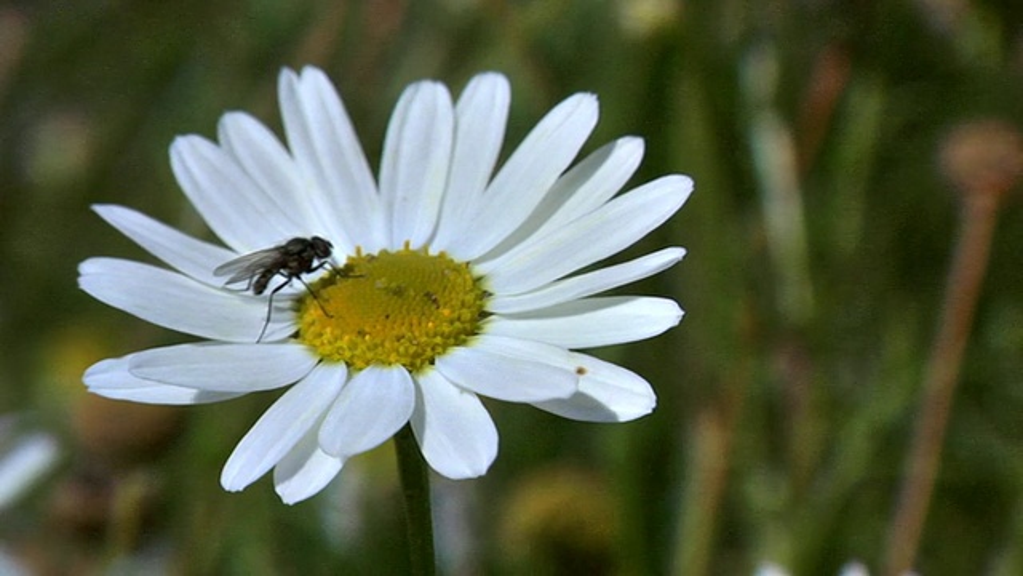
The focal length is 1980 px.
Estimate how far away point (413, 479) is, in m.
0.112
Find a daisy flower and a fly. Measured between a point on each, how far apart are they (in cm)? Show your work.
Daisy flower: pixel (395, 279), depth ~ 12.9 cm
Fly: pixel (275, 266), depth ~ 13.1 cm
Offset in the image plane ~ 0.8 cm
Depth offset = 13.1 - 12.9 = 0.2 cm
Distance = sqrt(offset in the image plane**2 + depth offset**2) = sqrt(0.8**2 + 0.2**2) = 0.8 cm
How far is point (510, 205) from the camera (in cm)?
13.1
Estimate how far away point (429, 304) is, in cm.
12.6
